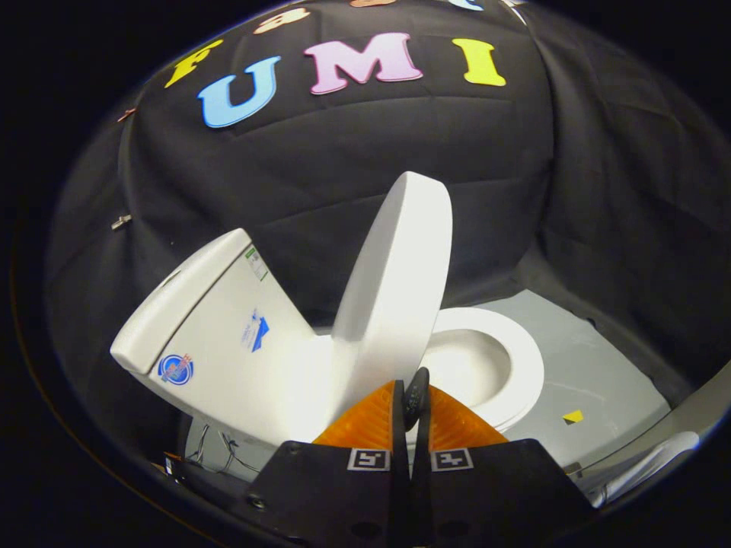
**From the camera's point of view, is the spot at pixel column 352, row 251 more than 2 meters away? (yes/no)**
No

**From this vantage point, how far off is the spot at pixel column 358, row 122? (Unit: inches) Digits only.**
24.7

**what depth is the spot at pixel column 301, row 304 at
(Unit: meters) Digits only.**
1.006

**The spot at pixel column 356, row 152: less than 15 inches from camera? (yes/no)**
No

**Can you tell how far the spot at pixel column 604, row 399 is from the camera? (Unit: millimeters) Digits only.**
381

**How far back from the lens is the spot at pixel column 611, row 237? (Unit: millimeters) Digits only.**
540

